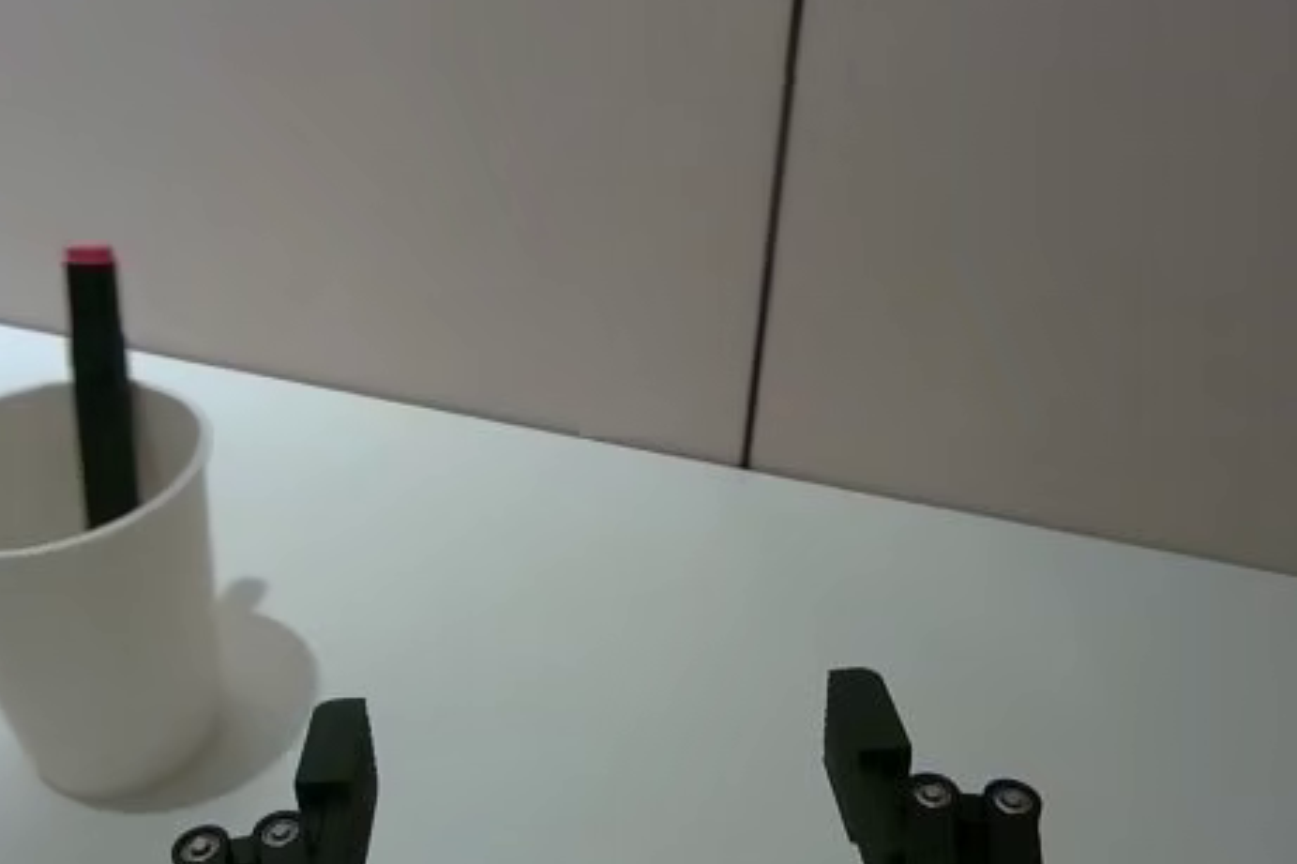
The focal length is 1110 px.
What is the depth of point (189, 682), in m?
0.346
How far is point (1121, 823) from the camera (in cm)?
35.4
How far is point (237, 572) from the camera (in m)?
0.445
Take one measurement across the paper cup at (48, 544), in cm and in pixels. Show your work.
Real size ≈ 12.9 cm
Opposite edges: (41, 387), (61, 789)
Size in pixels = √((61 − 41)² + (789 − 387)²) = 402 px
